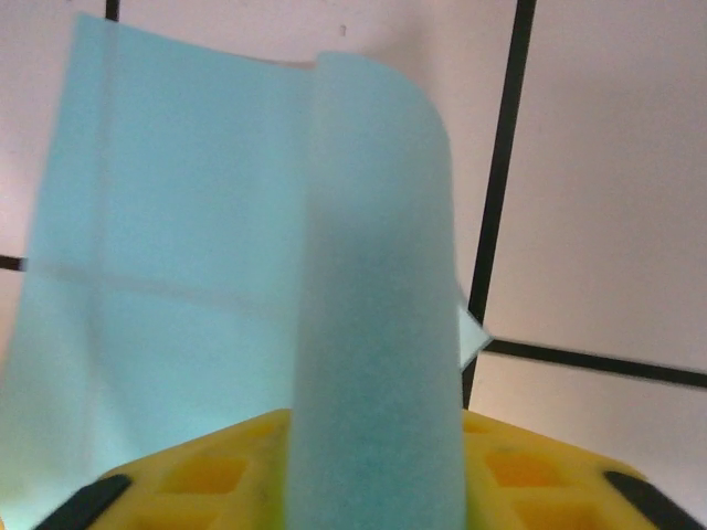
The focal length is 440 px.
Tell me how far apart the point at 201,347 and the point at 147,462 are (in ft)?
0.153

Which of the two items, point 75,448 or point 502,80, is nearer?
point 502,80

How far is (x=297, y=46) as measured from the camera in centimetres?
10.2

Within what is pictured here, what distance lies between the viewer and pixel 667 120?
90 millimetres

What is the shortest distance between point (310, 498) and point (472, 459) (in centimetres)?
2.9

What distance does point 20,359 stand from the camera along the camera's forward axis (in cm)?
12.5

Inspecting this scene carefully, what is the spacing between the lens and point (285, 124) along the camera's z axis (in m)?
0.104

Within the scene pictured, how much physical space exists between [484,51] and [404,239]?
0.149 ft

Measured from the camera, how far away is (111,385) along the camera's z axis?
120 millimetres

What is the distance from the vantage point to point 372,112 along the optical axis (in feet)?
0.310

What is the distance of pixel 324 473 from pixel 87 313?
0.274 feet

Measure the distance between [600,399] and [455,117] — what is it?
71 mm

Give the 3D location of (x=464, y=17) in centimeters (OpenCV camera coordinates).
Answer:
(2.4, -5.5, 9.5)

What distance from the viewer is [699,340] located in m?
0.093

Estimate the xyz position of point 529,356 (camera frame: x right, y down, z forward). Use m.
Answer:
(0.041, 0.020, 0.100)

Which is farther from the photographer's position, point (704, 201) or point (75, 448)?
point (75, 448)

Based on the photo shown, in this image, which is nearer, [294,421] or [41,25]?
[294,421]

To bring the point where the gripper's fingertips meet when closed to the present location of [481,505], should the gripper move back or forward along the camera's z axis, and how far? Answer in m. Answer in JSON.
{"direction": "back", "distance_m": 0.037}

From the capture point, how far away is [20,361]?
0.409 feet

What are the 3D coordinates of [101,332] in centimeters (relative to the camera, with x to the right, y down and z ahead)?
(-6.9, 1.7, 11.9)

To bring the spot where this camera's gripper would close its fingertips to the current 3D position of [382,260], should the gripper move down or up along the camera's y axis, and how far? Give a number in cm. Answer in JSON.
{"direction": "up", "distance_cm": 3.6}

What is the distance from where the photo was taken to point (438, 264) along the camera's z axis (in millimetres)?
94

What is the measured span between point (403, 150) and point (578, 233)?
4.2 centimetres

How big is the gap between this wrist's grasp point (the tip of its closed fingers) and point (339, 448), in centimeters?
1.7

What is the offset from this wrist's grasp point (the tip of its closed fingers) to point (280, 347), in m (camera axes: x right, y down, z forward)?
(-0.020, -0.015, 0.017)
